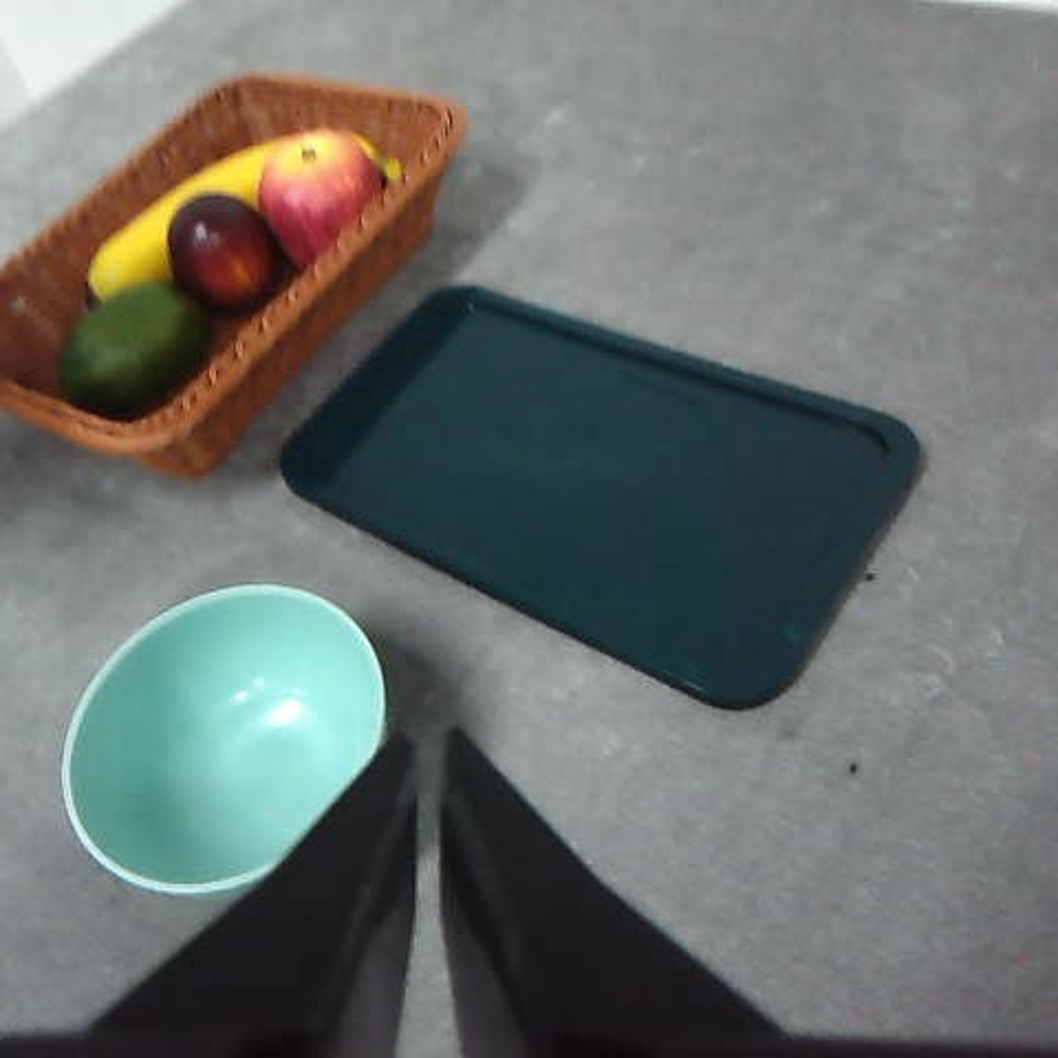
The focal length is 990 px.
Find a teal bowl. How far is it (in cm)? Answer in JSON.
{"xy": [232, 717], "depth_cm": 41.1}
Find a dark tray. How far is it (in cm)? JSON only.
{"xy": [677, 508], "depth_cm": 43.7}
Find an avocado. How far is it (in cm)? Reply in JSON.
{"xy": [137, 347], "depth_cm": 51.3}
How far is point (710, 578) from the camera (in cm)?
41.3
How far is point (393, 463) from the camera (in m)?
0.489
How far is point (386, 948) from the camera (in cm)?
9.2
